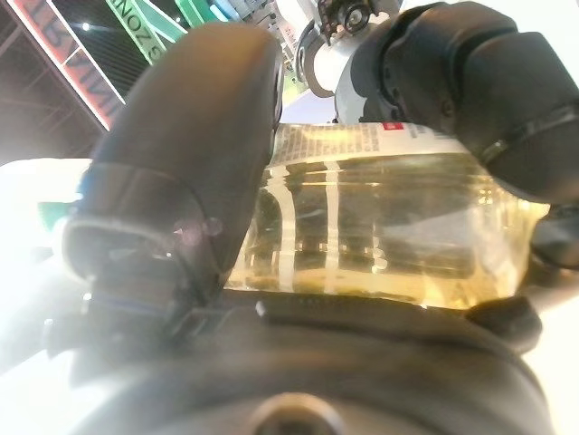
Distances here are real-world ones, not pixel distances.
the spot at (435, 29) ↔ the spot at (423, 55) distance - 0.007 m.
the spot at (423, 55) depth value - 0.088 m.
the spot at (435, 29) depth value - 0.084 m.
